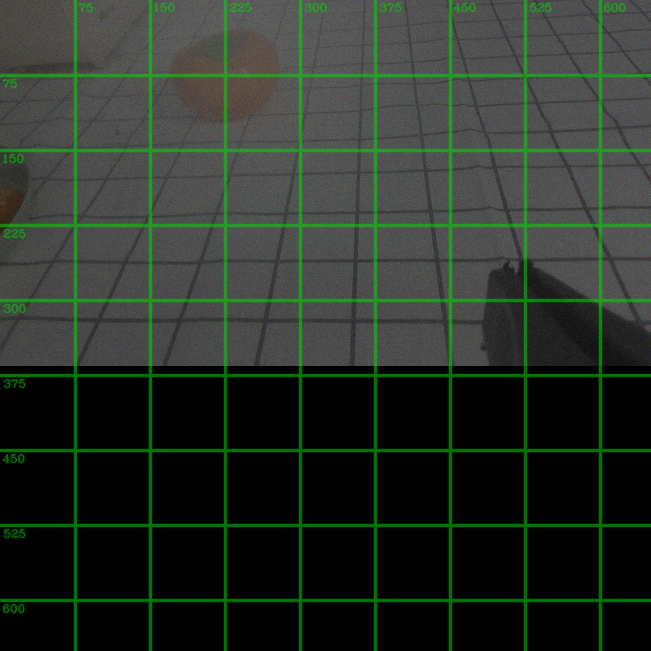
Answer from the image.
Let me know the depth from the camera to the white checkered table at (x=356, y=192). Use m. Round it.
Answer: 0.32 meters
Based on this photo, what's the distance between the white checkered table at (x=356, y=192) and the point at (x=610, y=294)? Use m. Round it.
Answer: 0.16 meters
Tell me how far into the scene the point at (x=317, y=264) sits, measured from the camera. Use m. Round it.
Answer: 0.28 meters
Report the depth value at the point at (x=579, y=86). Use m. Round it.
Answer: 0.39 meters
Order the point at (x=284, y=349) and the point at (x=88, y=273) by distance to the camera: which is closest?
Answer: The point at (x=284, y=349)
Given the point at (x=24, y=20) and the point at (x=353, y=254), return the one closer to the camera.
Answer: The point at (x=353, y=254)
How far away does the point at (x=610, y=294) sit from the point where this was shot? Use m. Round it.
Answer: 0.25 meters
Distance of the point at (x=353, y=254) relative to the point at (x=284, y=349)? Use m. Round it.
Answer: 0.07 meters
